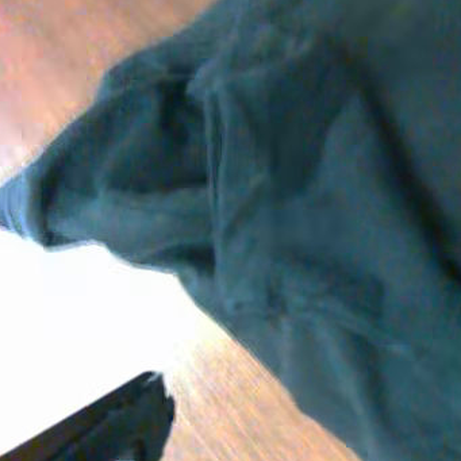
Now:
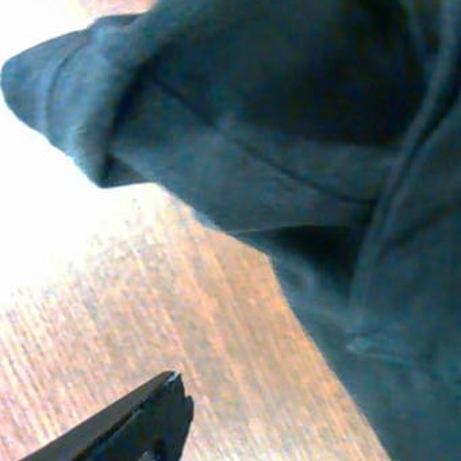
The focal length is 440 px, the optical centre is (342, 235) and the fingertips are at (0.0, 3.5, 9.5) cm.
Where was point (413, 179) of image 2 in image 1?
[222, 191]
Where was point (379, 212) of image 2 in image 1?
[213, 217]
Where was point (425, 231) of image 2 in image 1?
[248, 221]
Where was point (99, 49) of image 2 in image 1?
[24, 176]
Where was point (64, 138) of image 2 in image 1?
[22, 227]
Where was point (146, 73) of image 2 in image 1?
[57, 182]
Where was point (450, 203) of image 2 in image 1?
[251, 198]
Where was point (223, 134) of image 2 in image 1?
[101, 199]
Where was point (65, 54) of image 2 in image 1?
[11, 184]
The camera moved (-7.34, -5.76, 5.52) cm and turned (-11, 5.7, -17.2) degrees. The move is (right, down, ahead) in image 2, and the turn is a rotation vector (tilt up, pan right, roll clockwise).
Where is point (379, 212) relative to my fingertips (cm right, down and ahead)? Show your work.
Same point in image 1: (213, 217)
Lens distortion: small
With the camera's turn undone = (213, 217) rotated by (11, -5.7, 17.2) degrees = (184, 82)
Shift in x = 184 - 379 = -195 px
Pixels from centre = 184 - 342 = -158 px
Depth = (focal length · move right - pixels from centre · move ahead) / shift = (440 · (-7.34) - (-158) · 5.52) / (-195) = (-3229.6 - (-872.16)) / (-195) = -2357.44 / (-195) = 12.1 cm
Right of the camera = (x - centre x) · depth / focal length = (379 - 342) · 12.1 / 440 = 1.0 cm
Down from the camera = (y - centre y) · depth / focal length = (212 - 235) · 12.1 / 440 = -0.6 cm
Offset = (right, down, depth) - fingertips = (1.0, -0.6, 12.1) - (0.0, 3.5, 9.5) = (1.0, -4.1, 2.6) cm
Would the fingertips close on that exact spot? no
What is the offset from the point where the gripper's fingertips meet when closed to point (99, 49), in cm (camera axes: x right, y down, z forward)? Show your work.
Same point in image 1: (24, 176)
Lens distortion: small
With the camera's turn undone = (24, 176) rotated by (11, -5.7, 17.2) degrees = (-23, -37)
Shift in x = -23 - 99 = -122 px
Pixels from centre = -23 - 342 = -365 px
Depth = (focal length · move right - pixels from centre · move ahead) / shift = (440 · (-7.34) - (-365) · 5.52) / (-122) = (-3229.6 - (-2014.8)) / (-122) = -1214.8 / (-122) = 10.0 cm
Right of the camera = (x - centre x) · depth / focal length = (99 - 342) · 10.0 / 440 = -5.5 cm
Down from the camera = (y - centre y) · depth / focal length = (49 - 235) · 10.0 / 440 = -4.2 cm
Offset = (right, down, depth) - fingertips = (-5.5, -4.2, 10.0) - (0.0, 3.5, 9.5) = (-5.5, -7.7, 0.5) cm
Would the fingertips close on that exact spot? no
